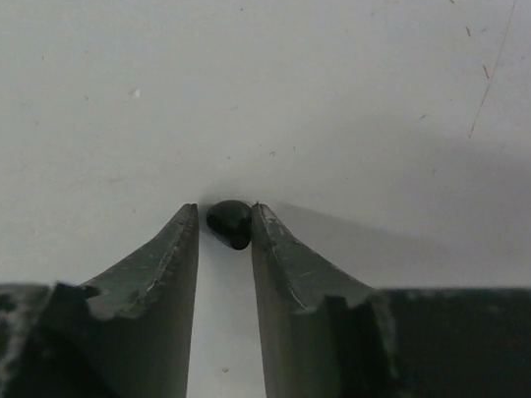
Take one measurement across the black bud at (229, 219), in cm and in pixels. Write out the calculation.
Actual size ≈ 1.6 cm
Opposite edges: (229, 200), (229, 246)
Size in the image = 246 − 200 = 46 px
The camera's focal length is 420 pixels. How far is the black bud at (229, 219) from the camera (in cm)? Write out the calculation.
Distance = focal length × actual size / size in the image = 420 × 1.6 / 46 = 14.6 cm
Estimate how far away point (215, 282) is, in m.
0.16
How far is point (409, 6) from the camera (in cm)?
16.1
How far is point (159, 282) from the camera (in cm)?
8.0
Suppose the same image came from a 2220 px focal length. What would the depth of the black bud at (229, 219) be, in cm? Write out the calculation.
Distance = focal length × actual size / size in the image = 2220 × 1.6 / 46 = 77.2 cm
